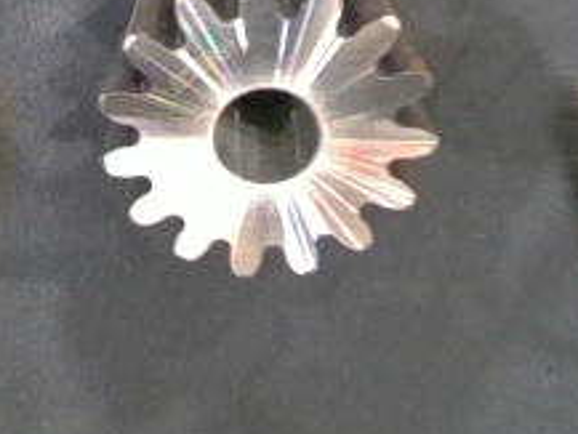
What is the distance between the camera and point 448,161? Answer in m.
Depth: 0.162 metres.
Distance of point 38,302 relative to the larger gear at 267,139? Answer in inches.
Straight line: 2.7 inches.
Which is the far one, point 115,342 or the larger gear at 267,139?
My answer is point 115,342.
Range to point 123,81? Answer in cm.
12.3 centimetres.
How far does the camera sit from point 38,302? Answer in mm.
173 millimetres.
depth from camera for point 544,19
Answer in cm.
It's 14.9 centimetres away.
